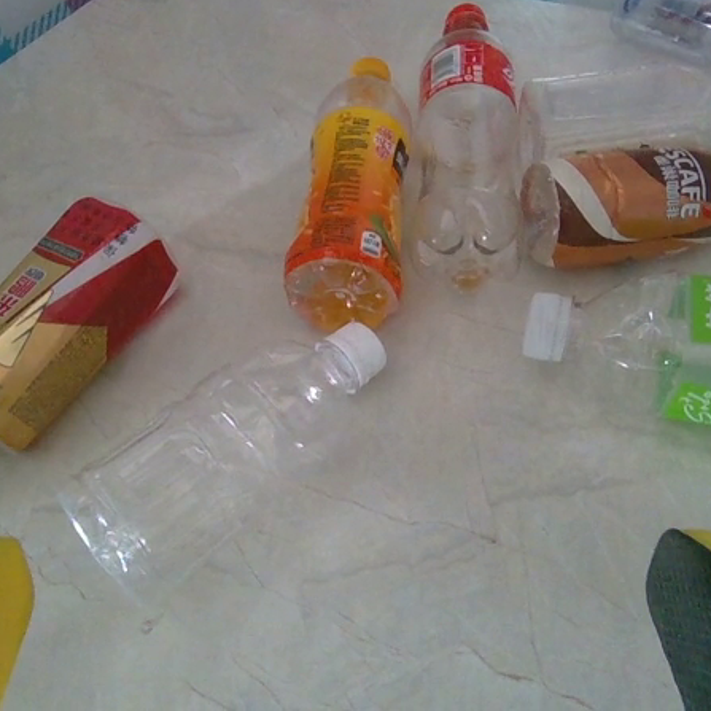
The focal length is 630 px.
Rotate this picture by 180°. Which side is the brown bottle at [672, 202] on relative to the orange bottle at [345, 210], right or left? left
If the picture were rotated 90 degrees to the left, would the bare bottle at [218, 457] sit above or below the brown bottle at [672, 202]? below
In a NumPy image array indexed as img[row, col] with row 0 at the top, is the row index of the bare bottle at [218, 457] smaller than that of the brown bottle at [672, 202]? no
Which direction, left or right, in the camera's frame, would you tell someone to slide the bare bottle at [218, 457] so it sits level with the gripper side to side? right
